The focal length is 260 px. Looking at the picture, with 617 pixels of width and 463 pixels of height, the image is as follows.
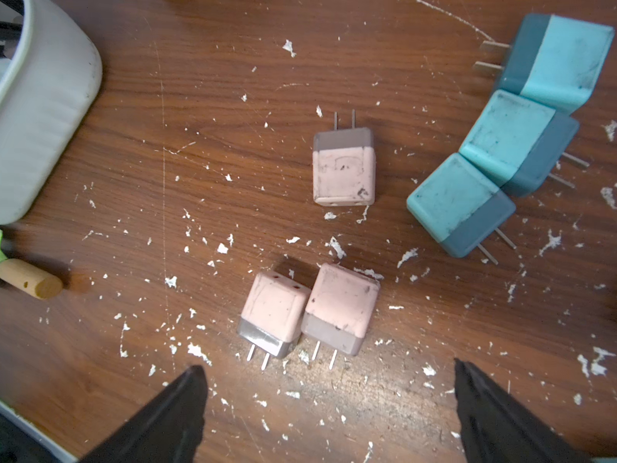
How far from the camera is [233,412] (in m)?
0.214

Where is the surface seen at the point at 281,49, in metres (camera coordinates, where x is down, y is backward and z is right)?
(-0.144, -0.221, -0.022)

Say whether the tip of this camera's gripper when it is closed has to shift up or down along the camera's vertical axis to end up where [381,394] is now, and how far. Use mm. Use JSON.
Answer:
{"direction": "down", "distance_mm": 55}

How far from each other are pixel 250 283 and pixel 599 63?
0.825ft

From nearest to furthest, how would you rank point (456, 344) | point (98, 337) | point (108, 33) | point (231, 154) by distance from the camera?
point (456, 344)
point (231, 154)
point (98, 337)
point (108, 33)

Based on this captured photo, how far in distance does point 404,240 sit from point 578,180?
10.7cm

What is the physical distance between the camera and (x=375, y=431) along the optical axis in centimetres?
17.8

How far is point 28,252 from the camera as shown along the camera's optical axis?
31.1 cm

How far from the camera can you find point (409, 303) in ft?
0.580

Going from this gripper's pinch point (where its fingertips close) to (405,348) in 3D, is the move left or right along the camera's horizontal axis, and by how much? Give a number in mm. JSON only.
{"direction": "right", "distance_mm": 63}

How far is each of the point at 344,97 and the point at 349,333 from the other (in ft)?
0.529

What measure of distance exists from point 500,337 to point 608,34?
0.546 feet

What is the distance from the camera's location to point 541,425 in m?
0.060

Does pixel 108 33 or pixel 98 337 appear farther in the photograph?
pixel 108 33

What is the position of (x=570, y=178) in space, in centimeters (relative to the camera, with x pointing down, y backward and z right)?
(-3.0, -15.2, 16.1)

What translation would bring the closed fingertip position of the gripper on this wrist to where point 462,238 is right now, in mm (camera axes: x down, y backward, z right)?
(-47, -50, 83)

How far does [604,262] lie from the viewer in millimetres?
144

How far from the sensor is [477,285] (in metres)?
0.165

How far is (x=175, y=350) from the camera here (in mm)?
236

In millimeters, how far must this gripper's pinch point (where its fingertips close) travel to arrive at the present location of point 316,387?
114

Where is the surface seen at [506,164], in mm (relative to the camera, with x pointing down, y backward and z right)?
(-35, -140, 110)

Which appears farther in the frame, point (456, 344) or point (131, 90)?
point (131, 90)

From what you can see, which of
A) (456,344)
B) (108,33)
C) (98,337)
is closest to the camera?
(456,344)

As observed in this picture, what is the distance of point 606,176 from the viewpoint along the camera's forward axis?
147 millimetres

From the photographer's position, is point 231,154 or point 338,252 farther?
point 231,154

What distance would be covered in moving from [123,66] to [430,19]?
11.69 inches

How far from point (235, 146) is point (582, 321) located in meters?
0.268
